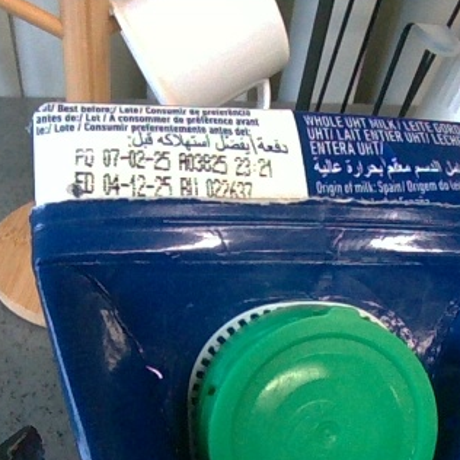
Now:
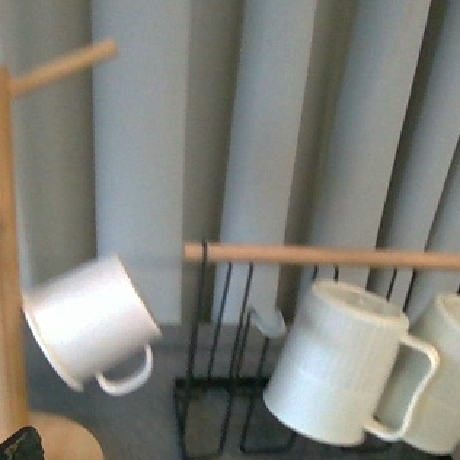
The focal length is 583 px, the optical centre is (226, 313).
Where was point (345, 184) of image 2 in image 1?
out of view
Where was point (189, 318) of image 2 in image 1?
hidden
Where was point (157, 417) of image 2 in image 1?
hidden
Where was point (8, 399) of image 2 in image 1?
hidden
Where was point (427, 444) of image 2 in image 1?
out of view
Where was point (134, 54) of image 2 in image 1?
out of view
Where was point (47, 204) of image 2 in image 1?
out of view
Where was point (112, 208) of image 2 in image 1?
out of view
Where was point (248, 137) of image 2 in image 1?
out of view
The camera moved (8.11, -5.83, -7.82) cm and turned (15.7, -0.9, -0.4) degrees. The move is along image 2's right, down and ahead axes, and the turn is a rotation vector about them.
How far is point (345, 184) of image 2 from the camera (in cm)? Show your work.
In image 1: out of view, so can't triangulate
Depth by eye: about 59.8 cm
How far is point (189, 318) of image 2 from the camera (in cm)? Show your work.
In image 1: hidden, so can't triangulate
Depth by eye: about 65.4 cm
